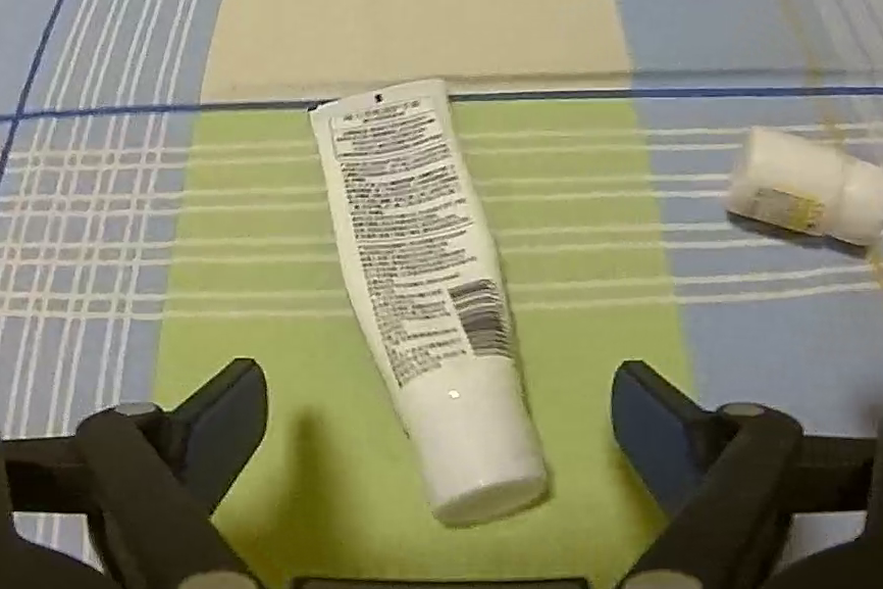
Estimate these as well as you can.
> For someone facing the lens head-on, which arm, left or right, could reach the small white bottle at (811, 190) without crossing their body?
left
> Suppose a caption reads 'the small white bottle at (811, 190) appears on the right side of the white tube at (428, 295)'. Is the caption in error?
no
